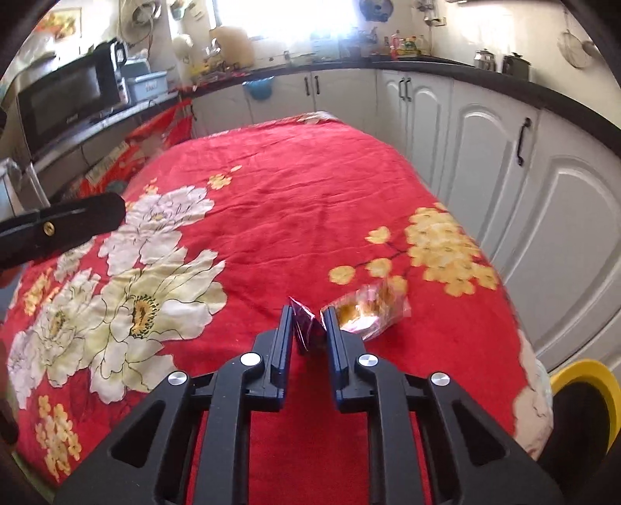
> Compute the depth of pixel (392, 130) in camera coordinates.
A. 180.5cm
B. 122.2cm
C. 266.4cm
B
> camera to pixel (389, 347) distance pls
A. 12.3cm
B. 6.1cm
A
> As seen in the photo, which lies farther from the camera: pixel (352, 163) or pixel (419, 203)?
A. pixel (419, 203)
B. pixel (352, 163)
B
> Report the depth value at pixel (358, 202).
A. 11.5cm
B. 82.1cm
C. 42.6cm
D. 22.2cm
D
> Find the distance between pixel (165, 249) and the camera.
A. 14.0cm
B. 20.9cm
B
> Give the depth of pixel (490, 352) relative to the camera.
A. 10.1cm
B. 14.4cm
A
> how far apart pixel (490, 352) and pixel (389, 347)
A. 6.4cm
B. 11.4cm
A
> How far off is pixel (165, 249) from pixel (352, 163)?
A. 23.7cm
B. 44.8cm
A
